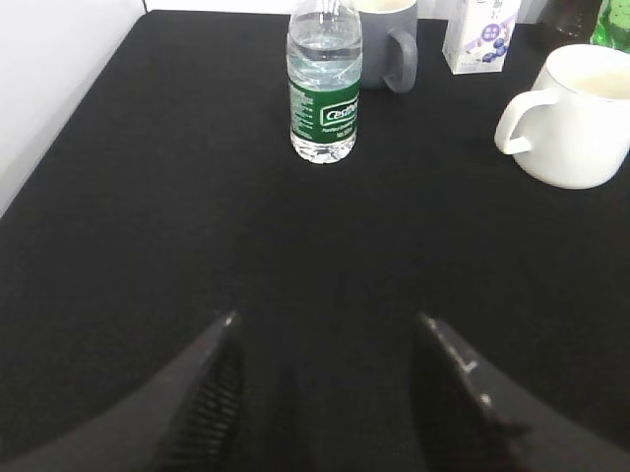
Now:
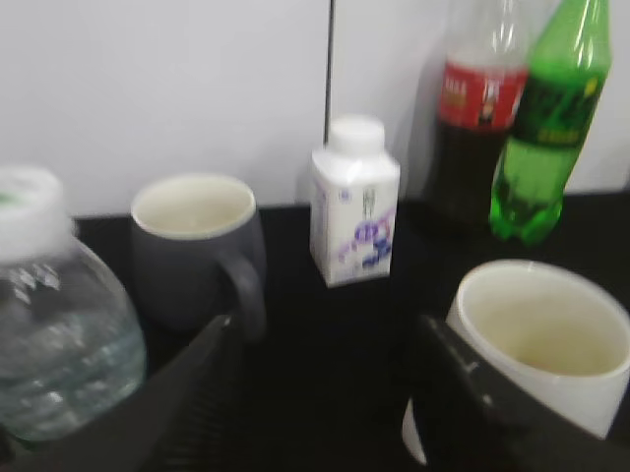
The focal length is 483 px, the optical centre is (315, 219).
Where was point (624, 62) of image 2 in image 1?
out of view
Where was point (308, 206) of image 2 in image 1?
[446, 19]
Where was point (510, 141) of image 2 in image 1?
out of view
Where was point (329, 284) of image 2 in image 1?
[455, 72]
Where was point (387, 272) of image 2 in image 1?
[499, 69]
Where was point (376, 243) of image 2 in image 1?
[496, 44]
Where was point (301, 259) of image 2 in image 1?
[435, 56]
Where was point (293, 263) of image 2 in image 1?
[429, 57]
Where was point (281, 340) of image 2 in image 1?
[418, 98]
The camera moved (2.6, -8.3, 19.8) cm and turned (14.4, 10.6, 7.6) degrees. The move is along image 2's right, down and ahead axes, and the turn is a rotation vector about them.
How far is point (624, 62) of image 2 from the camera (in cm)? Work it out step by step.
Match in image 1: out of view, so can't triangulate
Estimated depth ≈ 45.4 cm
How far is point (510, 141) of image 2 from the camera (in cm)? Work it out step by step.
Match in image 1: out of view, so can't triangulate
Estimated depth ≈ 40.4 cm
